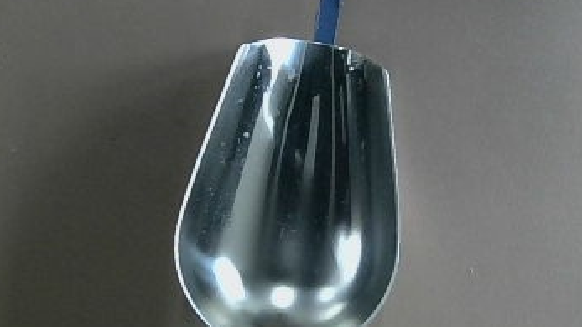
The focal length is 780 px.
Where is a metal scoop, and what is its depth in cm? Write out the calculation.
Location: (287, 225)
Edge pixels: (193, 307), (379, 307)
Span in pixels = 379 - 193 = 186 px
Actual span: about 8.1 cm
Depth = focal length * actual span / span in pixels = 780 * 8.1 / 186 = 34.0 cm
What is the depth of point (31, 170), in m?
0.38
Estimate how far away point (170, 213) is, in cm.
38.2
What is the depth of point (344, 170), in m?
0.35
